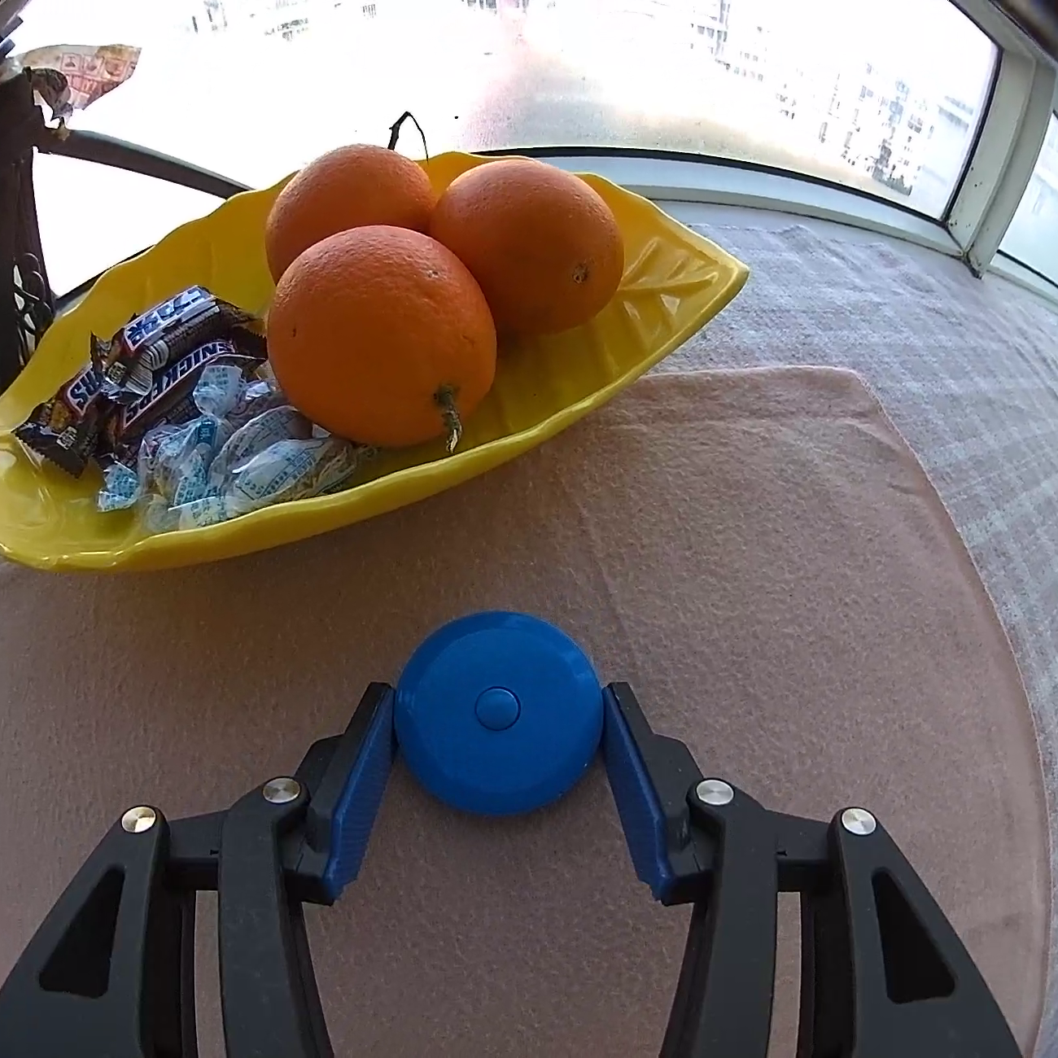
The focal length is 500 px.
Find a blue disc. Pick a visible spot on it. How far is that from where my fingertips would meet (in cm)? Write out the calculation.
Where the fingertips would meet: pixel (500, 705), depth: about 12.9 cm
Blue disc: pixel (496, 703), depth: about 10.7 cm
Forward = object depth - fingertip depth = 10.7 - 12.9 = -2.2 cm
Right of the fingertips: about -0.1 cm
Down from the fingertips: about -0.7 cm
Straight-line distance = sqrt(forward^2 + right^2 + down^2) = sqrt((-2.2)^2 + (-0.1)^2 + (-0.7)^2) = 2.3 cm
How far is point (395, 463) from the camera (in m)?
0.145
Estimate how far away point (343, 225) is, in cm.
14.4
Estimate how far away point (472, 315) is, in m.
0.120
